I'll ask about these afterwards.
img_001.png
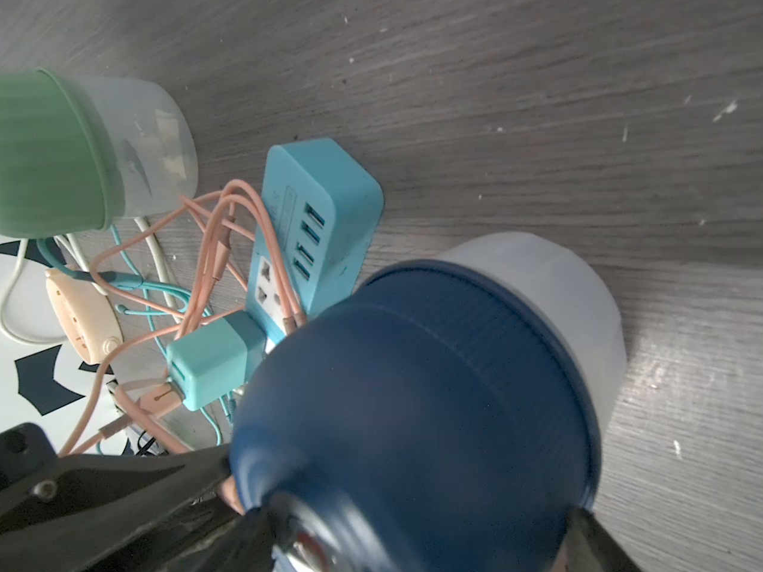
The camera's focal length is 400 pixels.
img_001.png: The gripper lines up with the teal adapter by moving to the left.
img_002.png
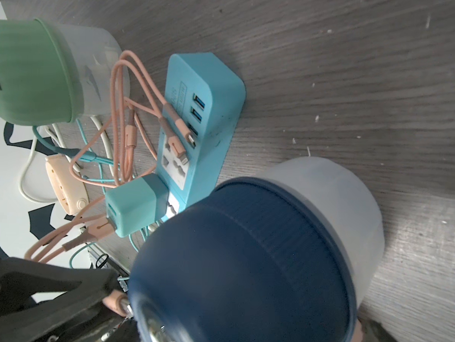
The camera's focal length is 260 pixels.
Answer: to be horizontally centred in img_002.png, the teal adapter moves right.
